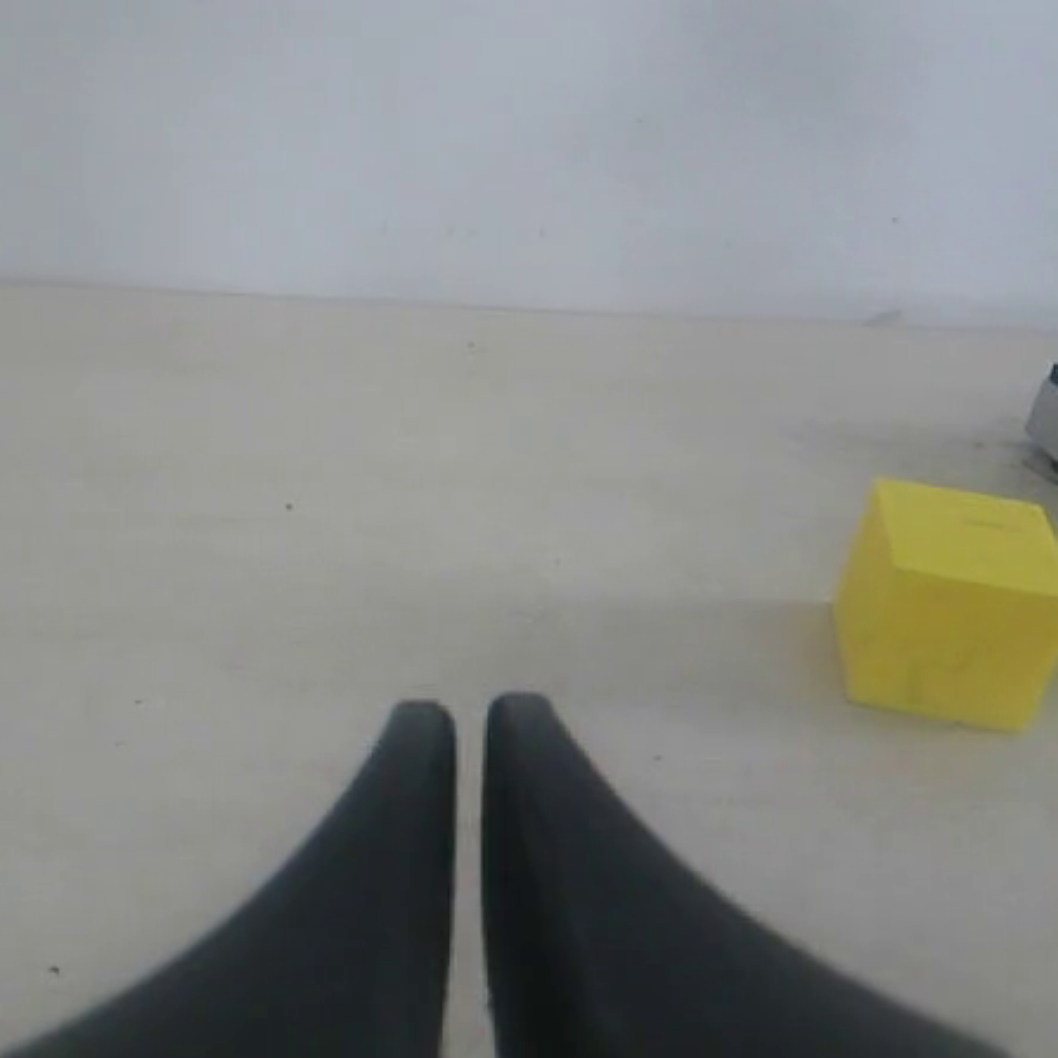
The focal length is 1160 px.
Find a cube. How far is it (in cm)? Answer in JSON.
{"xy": [955, 604], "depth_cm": 38.9}
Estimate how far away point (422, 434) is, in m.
0.55
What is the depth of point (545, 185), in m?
0.67
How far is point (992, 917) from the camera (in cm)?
34.5
